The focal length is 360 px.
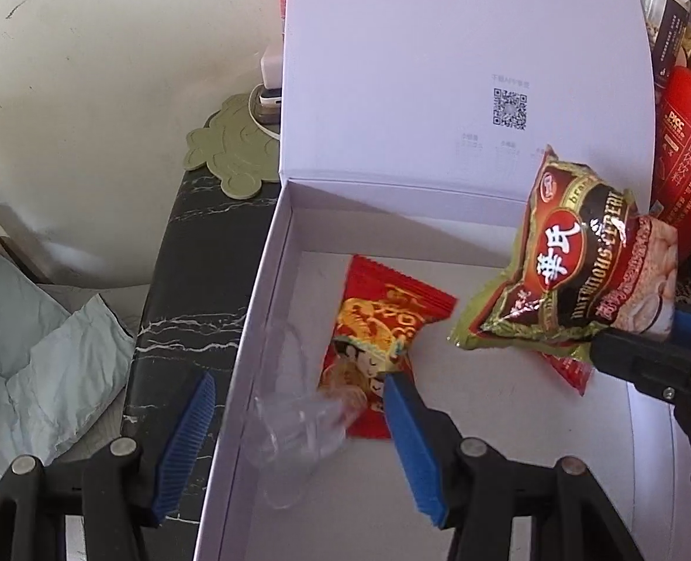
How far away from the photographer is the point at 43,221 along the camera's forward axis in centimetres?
43.5

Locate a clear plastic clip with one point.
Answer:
(296, 421)

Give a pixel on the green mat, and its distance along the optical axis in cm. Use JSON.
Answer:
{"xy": [235, 152], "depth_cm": 27.1}

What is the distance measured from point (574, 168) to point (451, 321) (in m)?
0.108

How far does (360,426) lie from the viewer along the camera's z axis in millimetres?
154

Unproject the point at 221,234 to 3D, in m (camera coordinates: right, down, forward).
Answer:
(-0.081, -0.031, 0.226)

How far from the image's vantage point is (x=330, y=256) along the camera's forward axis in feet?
0.688

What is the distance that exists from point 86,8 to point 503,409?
0.476 m

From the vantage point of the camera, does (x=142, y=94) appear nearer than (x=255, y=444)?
No

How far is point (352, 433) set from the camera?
0.502 feet

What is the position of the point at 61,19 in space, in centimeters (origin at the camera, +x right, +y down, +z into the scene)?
(-28.1, -27.6, 20.5)

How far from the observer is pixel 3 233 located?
419mm

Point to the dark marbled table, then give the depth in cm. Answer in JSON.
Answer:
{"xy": [188, 269], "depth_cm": 21.0}

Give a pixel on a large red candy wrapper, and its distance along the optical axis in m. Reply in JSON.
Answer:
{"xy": [384, 333], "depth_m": 0.159}

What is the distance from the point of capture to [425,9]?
0.449 feet

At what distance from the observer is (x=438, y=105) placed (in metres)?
0.154

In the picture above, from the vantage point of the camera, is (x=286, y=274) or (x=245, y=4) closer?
(x=286, y=274)

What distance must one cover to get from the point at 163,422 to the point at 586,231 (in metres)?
0.135

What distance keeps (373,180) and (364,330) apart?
0.071 m

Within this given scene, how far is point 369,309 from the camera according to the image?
0.167 meters

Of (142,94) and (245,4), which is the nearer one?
(245,4)
